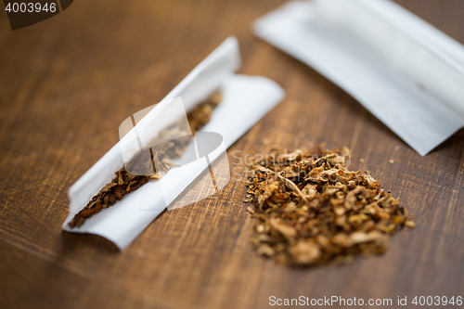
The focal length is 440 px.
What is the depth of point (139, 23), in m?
0.143
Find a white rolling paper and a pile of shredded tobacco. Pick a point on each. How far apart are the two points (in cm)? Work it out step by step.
White rolling paper: pixel (222, 122), depth ≈ 11.0 cm
Pile of shredded tobacco: pixel (319, 208), depth ≈ 8.9 cm
Difference in the image plane ≈ 2.8 cm
Depth difference = 11.0 - 8.9 = 2.1 cm
Total distance = √(difference in the image plane² + depth difference²) = √(2.8² + 2.1²) = 3.5 cm
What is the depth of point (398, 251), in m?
0.086
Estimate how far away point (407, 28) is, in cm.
10.9
